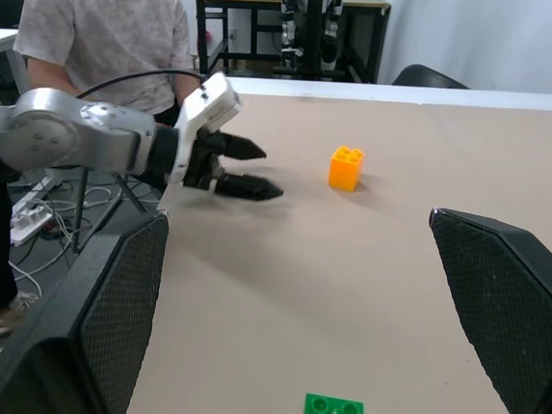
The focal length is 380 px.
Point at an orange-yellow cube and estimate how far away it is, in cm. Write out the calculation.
Position in the image: (347, 162)
Edges: (341, 188), (349, 149)
Size in pixels = √((349 − 341)² + (188 − 149)²) = 40 px
Physical size ≈ 4.6 cm
Depth = focal length × physical size / size in pixels = 380 × 4.6 / 40 = 43.7 cm
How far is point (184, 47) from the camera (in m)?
1.170
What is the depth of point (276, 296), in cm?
30.1
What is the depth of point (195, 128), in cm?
36.8
